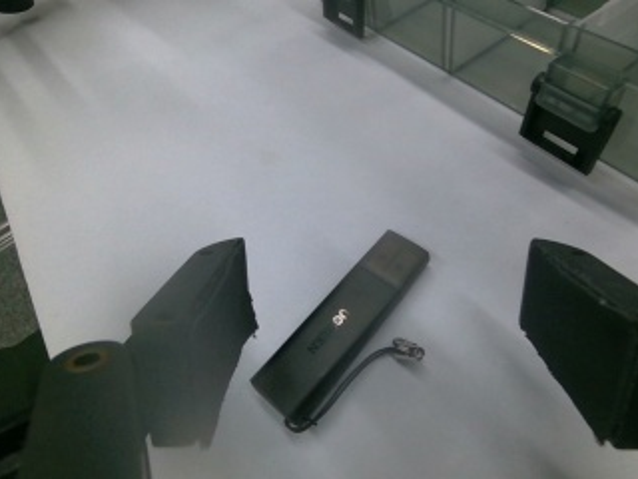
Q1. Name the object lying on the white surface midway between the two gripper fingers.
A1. A black USB stick

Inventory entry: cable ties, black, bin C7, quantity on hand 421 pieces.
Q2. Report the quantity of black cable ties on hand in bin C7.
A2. There are 421 pieces on hand.

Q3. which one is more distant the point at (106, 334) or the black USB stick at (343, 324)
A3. The point at (106, 334)

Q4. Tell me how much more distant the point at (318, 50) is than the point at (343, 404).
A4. 8.9 centimetres

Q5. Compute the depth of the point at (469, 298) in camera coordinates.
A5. 12.4 centimetres

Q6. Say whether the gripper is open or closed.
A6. The gripper is open.

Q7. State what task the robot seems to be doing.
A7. Picking up a small item

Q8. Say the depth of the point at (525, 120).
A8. 14.0 centimetres

